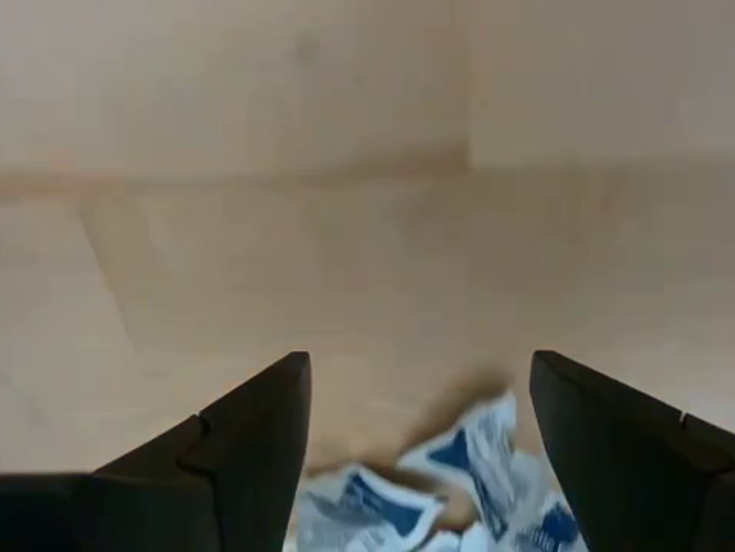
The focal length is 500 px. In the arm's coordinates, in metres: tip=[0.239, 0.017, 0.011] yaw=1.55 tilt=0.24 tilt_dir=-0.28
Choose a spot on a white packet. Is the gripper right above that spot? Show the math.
White packet: pixel (363, 514)
Going straight down, the gripper lands at: (418, 314)
Gap right in the image ≈ -0.014 m
Gap up in the image ≈ -0.077 m
Image right, in the arm's axes = (cos(yaw), sin(yaw)) = (cos(1.55), sin(1.55)) = (0.021, 1.000)
Image up, in the arm's axes = (-sin(yaw), cos(yaw)) = (-1.000, 0.021)
Move = gap right × image right + gap up × image up = -0.014 × (0.021, 1.000) + (-0.077) × (-1.000, 0.021) = (0.077, -0.016) m
Target = tip + move = (0.239, 0.017) + (0.077, -0.016) = (0.316, 0.001) m
Distance to move = √(0.077² + (-0.016)²) = 0.079 m
Lined up (within 0.02 m)? 0.079 ≥ 0.02, so no
